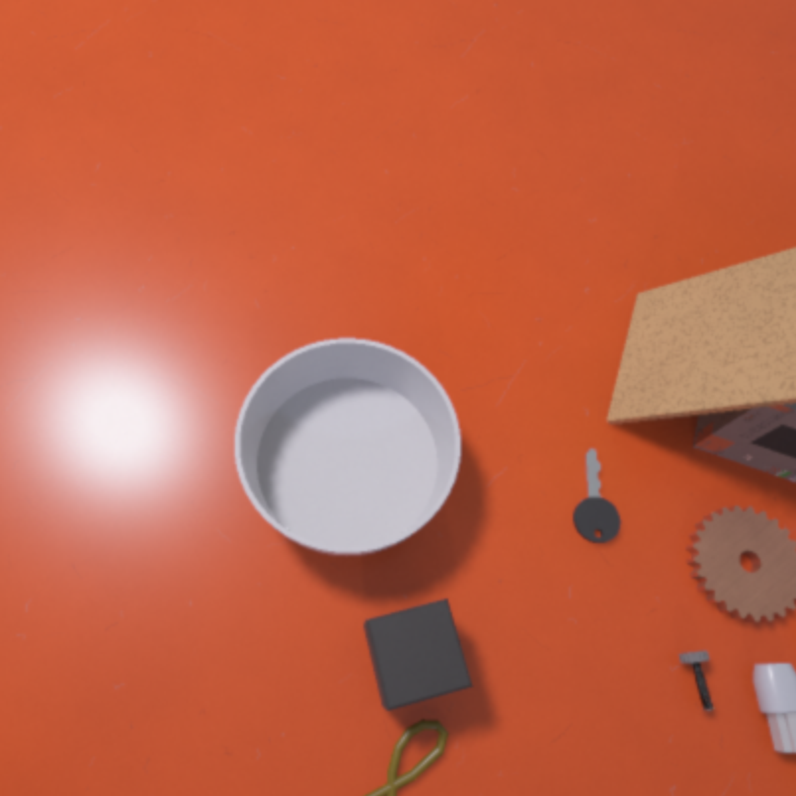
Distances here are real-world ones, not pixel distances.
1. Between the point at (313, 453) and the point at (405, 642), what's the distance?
9.9 cm
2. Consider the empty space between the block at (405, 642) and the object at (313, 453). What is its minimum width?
2.6 cm
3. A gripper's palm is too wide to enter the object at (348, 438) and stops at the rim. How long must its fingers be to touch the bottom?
3.1 cm
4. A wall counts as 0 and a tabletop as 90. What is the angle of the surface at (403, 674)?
90 deg
